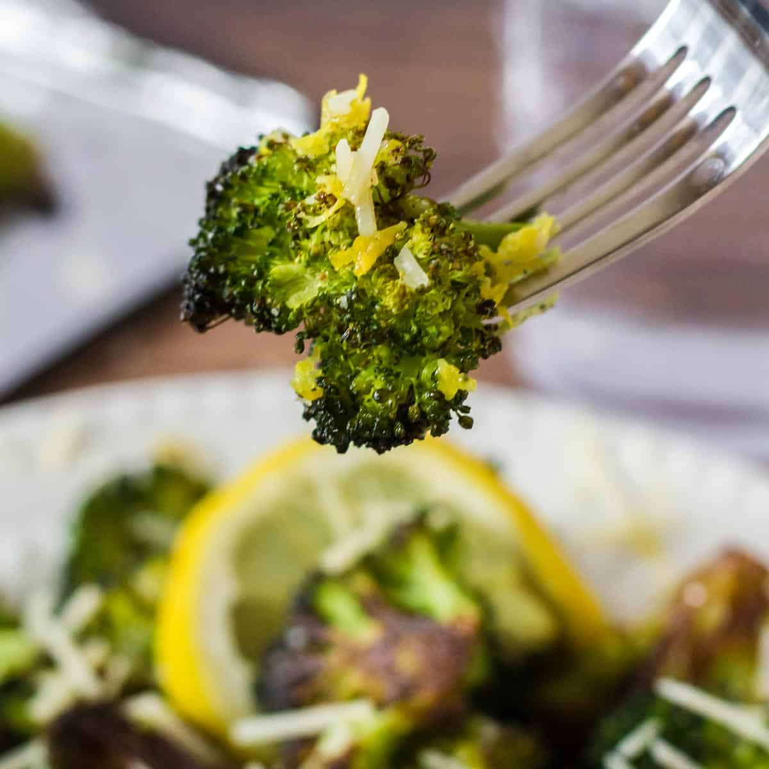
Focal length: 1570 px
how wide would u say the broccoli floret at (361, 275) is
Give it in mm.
roughly 37 millimeters

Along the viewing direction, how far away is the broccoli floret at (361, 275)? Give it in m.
0.172 meters or so.

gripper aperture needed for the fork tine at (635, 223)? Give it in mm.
Close to 4 millimeters.

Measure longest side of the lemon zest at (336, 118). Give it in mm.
Best guess, 11 millimeters.

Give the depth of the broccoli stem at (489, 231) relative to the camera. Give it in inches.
Roughly 7.5 inches.

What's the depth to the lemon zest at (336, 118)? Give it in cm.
The lemon zest at (336, 118) sits about 18.0 centimeters away.

